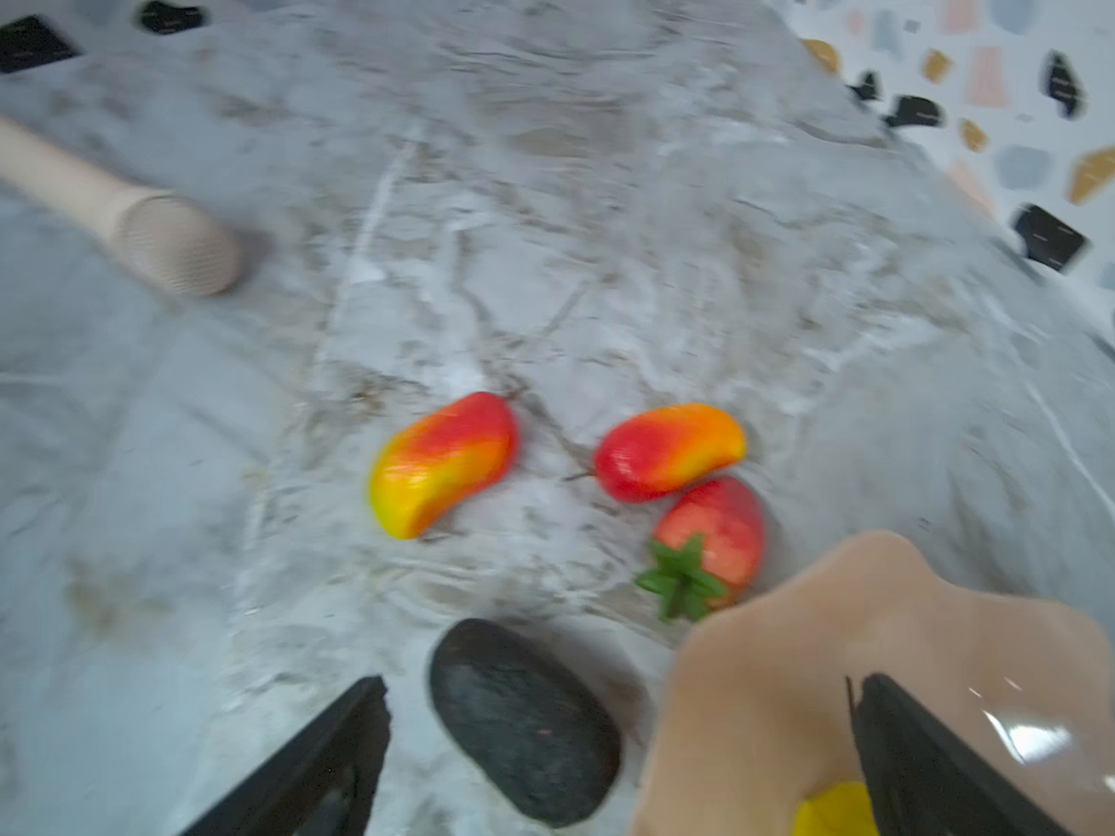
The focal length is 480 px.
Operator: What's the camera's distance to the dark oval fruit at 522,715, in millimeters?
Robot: The camera is 198 millimeters from the dark oval fruit at 522,715.
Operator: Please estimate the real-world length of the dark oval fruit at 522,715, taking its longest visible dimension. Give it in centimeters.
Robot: Estimated 9.0 centimeters.
